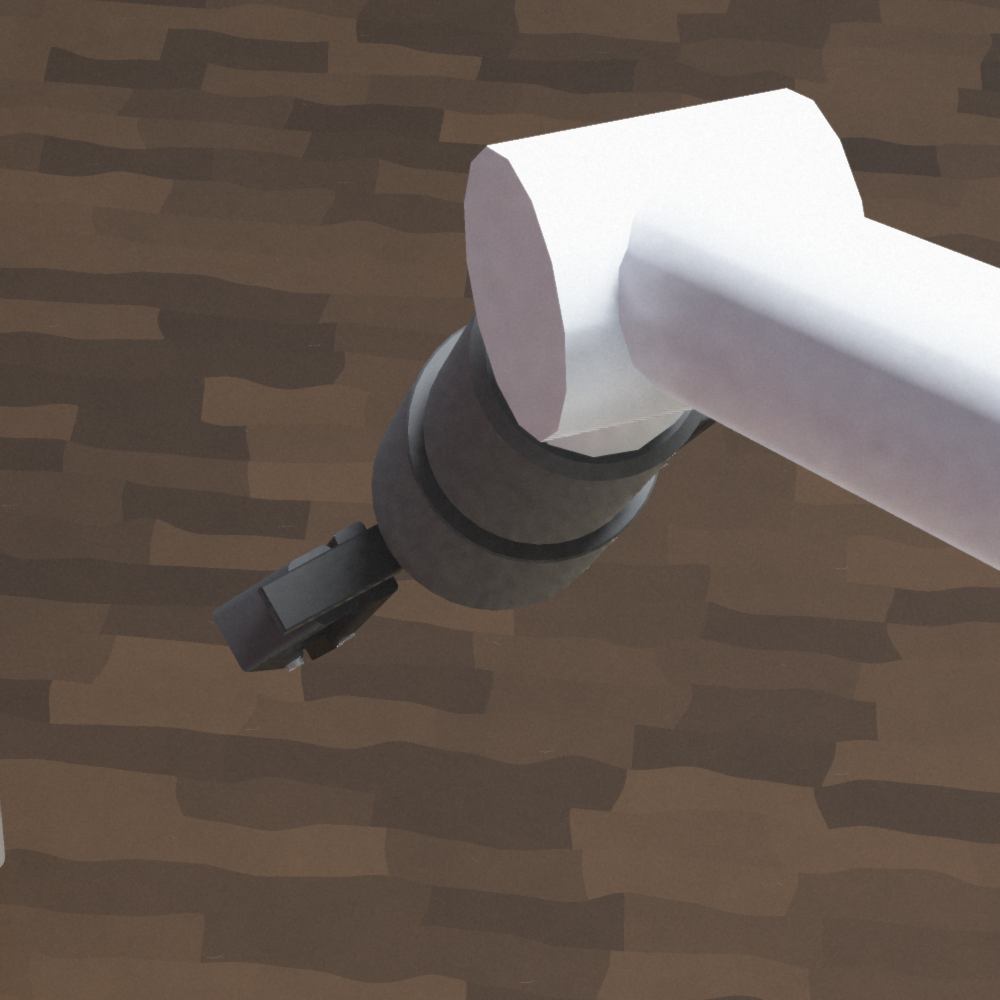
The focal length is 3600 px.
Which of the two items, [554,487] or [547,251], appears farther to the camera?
[554,487]

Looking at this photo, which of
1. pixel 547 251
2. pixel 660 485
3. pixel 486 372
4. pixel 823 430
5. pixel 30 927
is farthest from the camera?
pixel 660 485

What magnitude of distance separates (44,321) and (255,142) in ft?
0.839

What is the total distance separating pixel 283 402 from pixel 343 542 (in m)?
1.647

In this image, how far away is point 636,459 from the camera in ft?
2.454

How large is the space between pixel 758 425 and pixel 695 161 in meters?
0.071

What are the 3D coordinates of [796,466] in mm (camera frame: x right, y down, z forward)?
(204, -23, 2483)

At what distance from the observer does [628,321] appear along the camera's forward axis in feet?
2.130

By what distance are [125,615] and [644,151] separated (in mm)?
1718

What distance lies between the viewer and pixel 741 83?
280.2cm

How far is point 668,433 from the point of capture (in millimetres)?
750

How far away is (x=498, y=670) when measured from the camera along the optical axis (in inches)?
91.74

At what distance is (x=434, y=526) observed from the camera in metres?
0.822

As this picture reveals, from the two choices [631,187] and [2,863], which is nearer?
[631,187]

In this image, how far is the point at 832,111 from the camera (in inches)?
109.44

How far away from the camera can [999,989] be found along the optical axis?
2153 millimetres

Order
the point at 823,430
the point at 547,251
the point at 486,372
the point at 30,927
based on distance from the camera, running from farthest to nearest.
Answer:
the point at 30,927, the point at 486,372, the point at 547,251, the point at 823,430

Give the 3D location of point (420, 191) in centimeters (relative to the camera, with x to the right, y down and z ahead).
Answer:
(-5.9, -23.0, 268.9)

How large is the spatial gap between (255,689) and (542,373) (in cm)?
165.6

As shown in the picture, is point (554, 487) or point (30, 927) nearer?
point (554, 487)

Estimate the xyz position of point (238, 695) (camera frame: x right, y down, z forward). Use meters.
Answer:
(-0.167, 0.125, 2.306)

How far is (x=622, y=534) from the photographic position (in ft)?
7.963

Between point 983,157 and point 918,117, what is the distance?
66 mm
